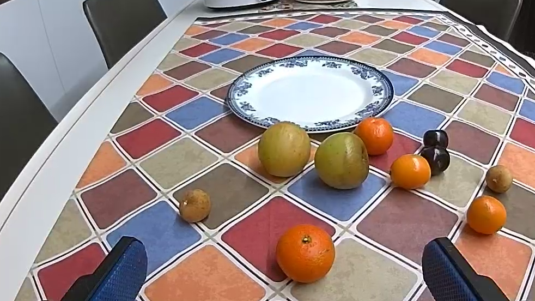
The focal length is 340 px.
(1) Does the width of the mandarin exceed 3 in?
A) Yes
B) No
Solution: B
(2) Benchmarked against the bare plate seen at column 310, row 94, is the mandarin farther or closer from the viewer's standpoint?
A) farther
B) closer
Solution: B
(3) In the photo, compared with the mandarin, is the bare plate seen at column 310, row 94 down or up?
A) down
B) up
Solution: B
